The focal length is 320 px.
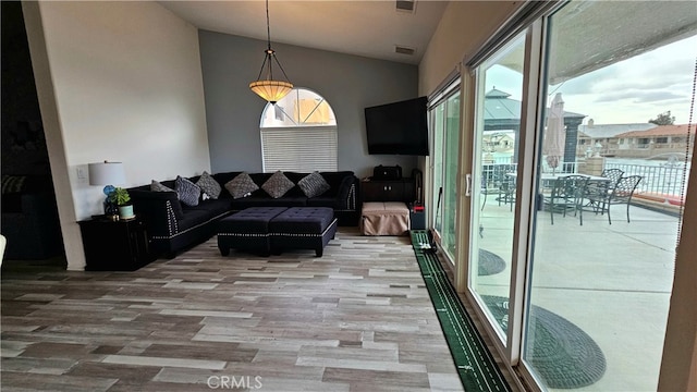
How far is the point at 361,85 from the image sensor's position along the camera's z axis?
591 cm

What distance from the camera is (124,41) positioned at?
4285 millimetres

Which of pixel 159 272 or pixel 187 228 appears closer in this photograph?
pixel 159 272

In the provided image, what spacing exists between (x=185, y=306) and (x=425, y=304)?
6.82ft

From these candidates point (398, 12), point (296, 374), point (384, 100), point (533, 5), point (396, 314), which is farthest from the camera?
point (384, 100)

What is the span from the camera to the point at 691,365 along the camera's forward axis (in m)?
0.70

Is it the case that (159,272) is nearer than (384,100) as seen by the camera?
Yes

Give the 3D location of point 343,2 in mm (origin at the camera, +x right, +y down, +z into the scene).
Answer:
(-52, -2048, 3381)

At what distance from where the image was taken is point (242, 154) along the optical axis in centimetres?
631

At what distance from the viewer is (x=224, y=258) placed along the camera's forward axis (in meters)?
4.00

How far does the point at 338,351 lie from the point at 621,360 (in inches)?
58.9

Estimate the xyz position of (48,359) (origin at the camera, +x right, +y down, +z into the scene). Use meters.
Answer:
(-1.99, 1.09, 2.12)

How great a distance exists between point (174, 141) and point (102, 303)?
3134 millimetres

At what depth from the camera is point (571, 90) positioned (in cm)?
144

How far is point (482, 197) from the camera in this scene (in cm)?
270

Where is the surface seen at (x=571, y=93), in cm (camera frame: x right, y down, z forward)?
(100, -46, 144)

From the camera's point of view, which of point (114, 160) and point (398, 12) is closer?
point (398, 12)

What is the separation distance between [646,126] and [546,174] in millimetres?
558

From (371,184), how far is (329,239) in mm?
1597

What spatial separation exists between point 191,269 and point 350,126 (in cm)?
370

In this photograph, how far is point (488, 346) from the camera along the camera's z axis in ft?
6.98

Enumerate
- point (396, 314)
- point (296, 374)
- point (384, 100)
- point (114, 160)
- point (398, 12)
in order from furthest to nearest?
point (384, 100) → point (114, 160) → point (398, 12) → point (396, 314) → point (296, 374)

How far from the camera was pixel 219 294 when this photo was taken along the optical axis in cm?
300
